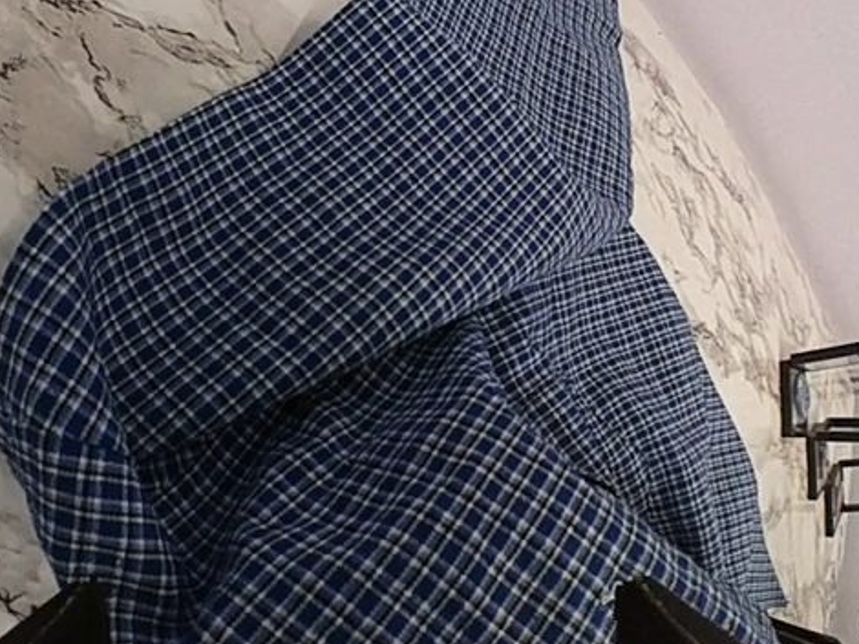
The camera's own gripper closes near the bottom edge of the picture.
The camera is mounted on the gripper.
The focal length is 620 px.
Question: From the wrist camera view, how far is the cloth at column 346, row 381 from the fingertips? Say it as you would aloud.
Answer: three inches

